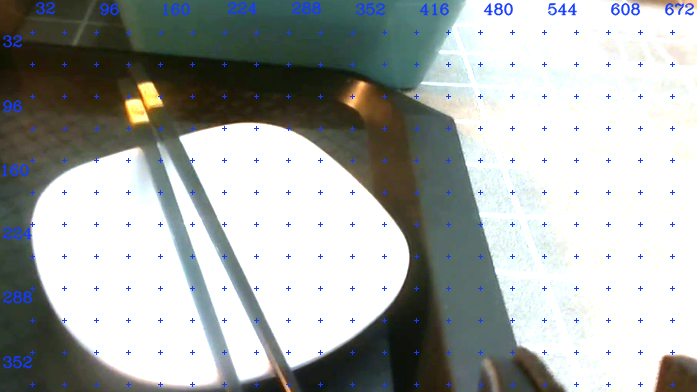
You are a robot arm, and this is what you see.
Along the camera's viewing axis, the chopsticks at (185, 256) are 26.8 cm out.
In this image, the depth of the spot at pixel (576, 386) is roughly 26.6 cm.
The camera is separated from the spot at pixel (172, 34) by 37.7 cm.
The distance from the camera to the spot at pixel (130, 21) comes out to 37.1 cm.
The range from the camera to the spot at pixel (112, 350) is 21.3 cm.
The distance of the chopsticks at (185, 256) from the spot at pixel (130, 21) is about 16.4 cm.
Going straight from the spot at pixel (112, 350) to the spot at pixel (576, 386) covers 17.0 cm.
